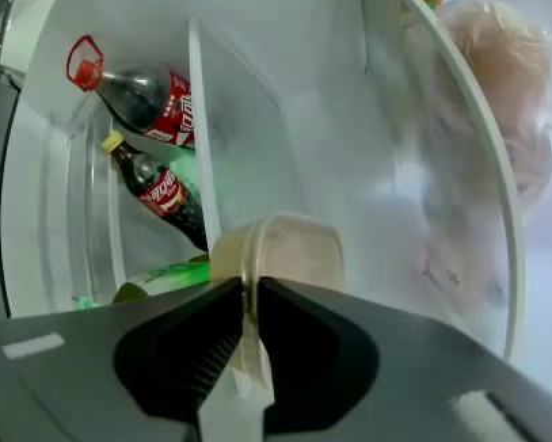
camera-to-point at (427, 57) distance: 10.5cm.
estimated depth of the point at (82, 101): 21.8cm.
closest to lens, the point at (434, 220) or the point at (148, 221): The point at (434, 220).
distance from the point at (118, 254) to the point at (148, 221): 6.7cm.
distance from camera to the point at (239, 72): 25.8cm.
